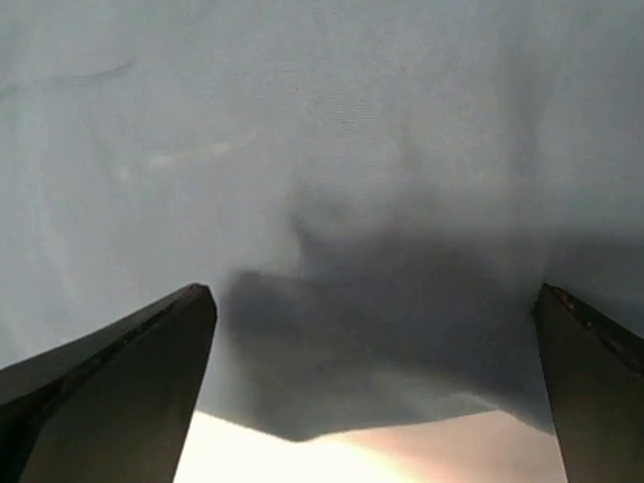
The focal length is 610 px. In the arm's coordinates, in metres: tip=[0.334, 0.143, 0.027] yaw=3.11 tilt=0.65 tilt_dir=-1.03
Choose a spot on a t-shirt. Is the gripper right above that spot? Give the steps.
T-shirt: pixel (400, 54)
Where the gripper would land: (391, 283)
Offset right in the image ~ 0.001 m
Offset up in the image ~ 0.058 m
Image right, in the arm's axes = (cos(yaw), sin(yaw)) = (cos(3.11), sin(3.11)) = (-1.000, 0.032)
Image up, in the arm's axes = (-sin(yaw), cos(yaw)) = (-0.032, -1.000)
Move = offset right * image right + offset up * image up = 0.001 * (-1.000, 0.032) + 0.058 * (-0.032, -1.000) = (-0.003, -0.058) m
New position = tip + move = (0.334, 0.143) + (-0.003, -0.058) = (0.331, 0.085) m
Distance to move = sqrt((-0.003)**2 + (-0.058)**2) = 0.058 m
Lined up (within 0.02 m)? 0.058 >= 0.02, so no
